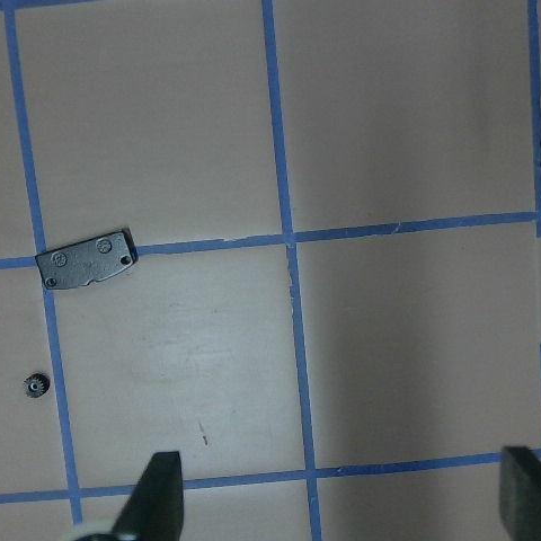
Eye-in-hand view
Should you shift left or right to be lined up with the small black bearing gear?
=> left
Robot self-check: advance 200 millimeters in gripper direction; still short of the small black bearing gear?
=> yep
